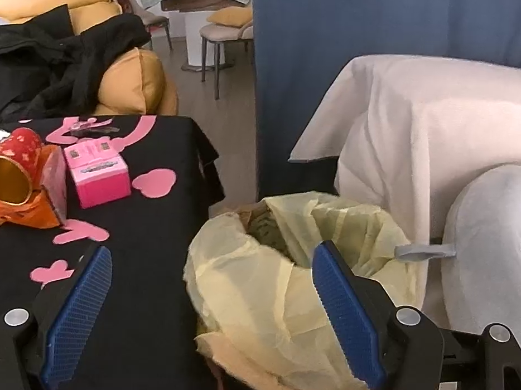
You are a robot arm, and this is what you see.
Give your best guess for how wide the pink toy box at [100, 174] is. Spell it out.
=> seven centimetres
How far from the yellowish bag at [268, 332] is the red paper cup at [10, 174]? Spell it out.
=> thirty-three centimetres
Which of the red paper cup at [10, 174] and the pink toy box at [100, 174] is the camera farther from?
=> the pink toy box
